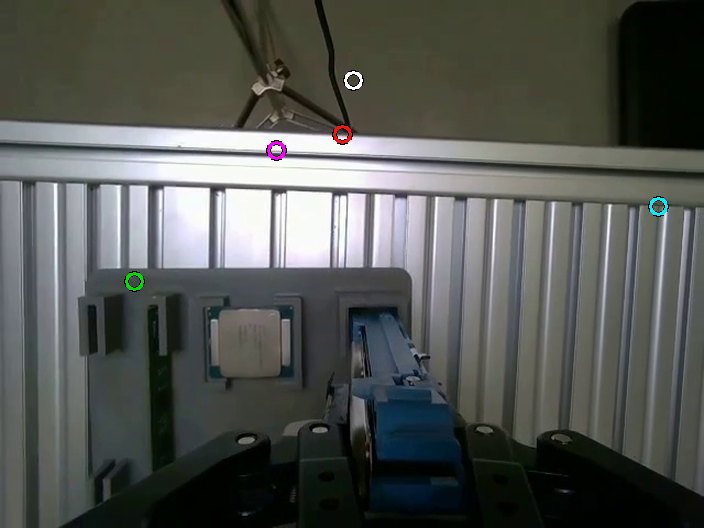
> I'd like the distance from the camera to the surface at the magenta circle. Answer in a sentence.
I'd estimate 29.2 cm.
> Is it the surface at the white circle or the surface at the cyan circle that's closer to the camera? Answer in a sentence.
The closer one is the surface at the cyan circle.
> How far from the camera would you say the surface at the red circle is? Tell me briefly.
29.9 cm.
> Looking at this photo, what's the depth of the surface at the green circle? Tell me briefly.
Looks like 27.6 cm.
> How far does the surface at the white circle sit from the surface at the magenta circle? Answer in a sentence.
It's about 91.0 cm.
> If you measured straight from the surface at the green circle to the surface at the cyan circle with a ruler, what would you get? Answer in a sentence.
I'd say 36.6 cm.
